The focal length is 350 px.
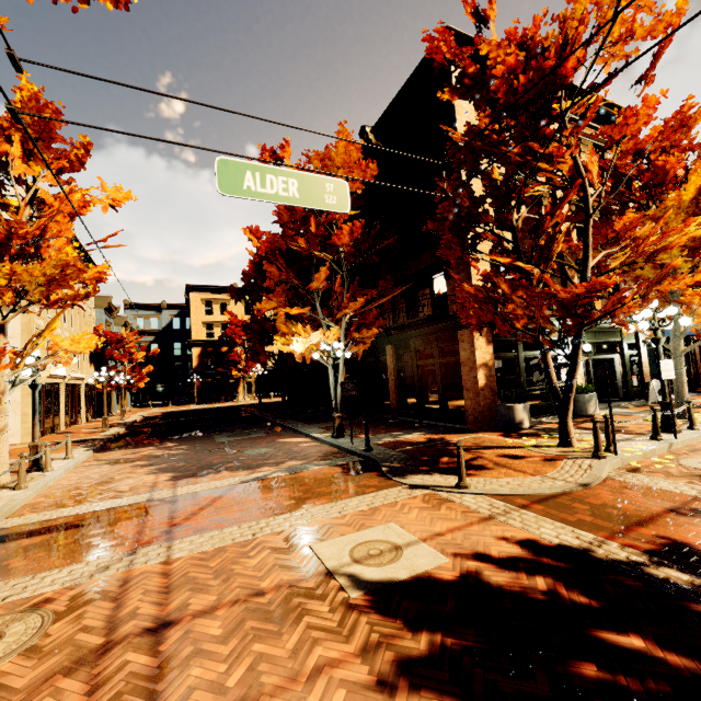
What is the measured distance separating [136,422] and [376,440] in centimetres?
2247

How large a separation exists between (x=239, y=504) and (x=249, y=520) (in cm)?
95

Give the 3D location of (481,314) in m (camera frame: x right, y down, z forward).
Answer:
(3.29, -0.90, 8.81)

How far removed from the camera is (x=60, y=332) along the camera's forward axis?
22859mm

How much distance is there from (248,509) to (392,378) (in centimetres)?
1106

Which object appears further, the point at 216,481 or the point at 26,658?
the point at 216,481

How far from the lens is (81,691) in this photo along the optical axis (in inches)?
109

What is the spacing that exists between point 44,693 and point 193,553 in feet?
7.09

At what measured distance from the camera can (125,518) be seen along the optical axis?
254 inches

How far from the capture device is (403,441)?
11047mm

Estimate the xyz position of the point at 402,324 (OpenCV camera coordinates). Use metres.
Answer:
(2.13, -1.05, 14.36)

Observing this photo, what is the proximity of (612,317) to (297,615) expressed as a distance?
8.46 meters

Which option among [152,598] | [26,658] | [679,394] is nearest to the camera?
[26,658]

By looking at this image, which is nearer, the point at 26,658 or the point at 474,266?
the point at 26,658

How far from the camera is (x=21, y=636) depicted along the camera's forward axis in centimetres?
344

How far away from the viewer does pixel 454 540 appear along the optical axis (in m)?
4.76

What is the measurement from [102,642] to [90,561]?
2064mm

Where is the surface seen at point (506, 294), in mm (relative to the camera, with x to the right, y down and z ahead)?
(4004, -1447, 8992)

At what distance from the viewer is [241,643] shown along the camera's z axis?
3158 mm

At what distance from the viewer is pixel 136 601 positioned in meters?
3.89

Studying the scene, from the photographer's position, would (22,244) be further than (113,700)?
Yes

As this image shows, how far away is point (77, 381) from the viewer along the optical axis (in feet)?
84.4

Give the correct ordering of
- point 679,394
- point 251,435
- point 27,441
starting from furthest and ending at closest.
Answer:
point 27,441
point 251,435
point 679,394
